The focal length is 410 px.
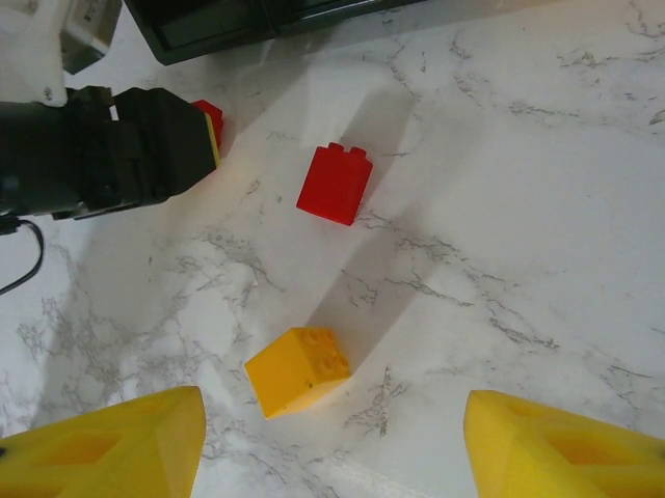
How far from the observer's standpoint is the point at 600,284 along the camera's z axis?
0.552 feet

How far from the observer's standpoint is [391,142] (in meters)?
0.231

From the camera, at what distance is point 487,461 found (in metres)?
0.081

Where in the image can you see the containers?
[208, 31]

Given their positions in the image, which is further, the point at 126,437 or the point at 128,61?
the point at 128,61

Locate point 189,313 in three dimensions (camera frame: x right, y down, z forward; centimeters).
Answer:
(-10.3, 4.5, 29.5)

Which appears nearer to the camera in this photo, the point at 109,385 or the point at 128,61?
the point at 109,385

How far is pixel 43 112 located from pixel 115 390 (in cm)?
22.2

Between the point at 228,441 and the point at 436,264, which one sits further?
the point at 228,441

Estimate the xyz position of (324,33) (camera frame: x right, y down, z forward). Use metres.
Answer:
(-0.005, -0.145, 0.270)

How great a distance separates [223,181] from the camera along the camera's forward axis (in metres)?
0.299

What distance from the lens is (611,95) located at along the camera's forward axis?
17.7 cm

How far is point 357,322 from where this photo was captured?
224mm

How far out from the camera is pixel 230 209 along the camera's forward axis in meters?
0.291

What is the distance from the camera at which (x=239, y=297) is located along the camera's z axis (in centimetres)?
27.3

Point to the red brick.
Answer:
(212, 112)

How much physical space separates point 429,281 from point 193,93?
25.3 cm

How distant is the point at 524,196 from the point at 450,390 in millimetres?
98

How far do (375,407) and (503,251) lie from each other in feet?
0.331
